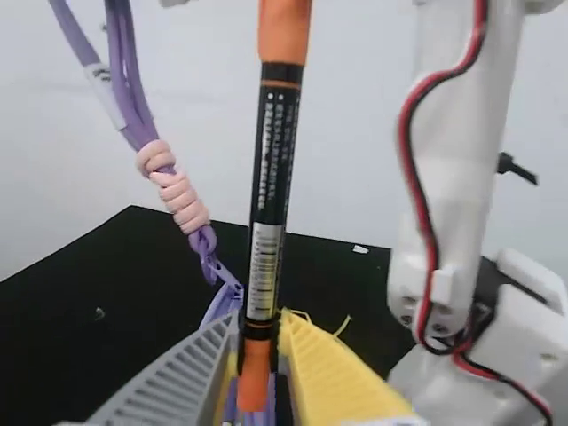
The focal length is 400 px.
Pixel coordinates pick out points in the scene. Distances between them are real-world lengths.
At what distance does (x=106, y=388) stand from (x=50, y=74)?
747 mm

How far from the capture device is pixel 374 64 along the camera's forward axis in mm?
657

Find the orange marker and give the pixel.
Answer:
(271, 196)

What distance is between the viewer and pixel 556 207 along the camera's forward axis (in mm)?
690

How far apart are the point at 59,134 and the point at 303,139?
594 mm

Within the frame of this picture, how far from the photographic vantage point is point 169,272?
56.0 centimetres

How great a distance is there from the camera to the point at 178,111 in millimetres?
803

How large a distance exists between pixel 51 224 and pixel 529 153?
44.86 inches

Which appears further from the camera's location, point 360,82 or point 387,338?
point 360,82

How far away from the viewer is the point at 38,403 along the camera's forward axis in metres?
0.375

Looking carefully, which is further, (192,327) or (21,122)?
(21,122)

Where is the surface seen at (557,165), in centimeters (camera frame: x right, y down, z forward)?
(46.8, -7.3, 66.8)

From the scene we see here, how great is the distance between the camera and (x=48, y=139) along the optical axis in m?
0.967

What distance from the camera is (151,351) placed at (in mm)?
430

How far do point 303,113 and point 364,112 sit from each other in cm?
10.6

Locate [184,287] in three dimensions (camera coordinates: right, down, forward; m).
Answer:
(-0.117, 0.102, 0.525)

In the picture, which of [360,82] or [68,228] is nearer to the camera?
[360,82]

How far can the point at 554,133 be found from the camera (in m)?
0.651
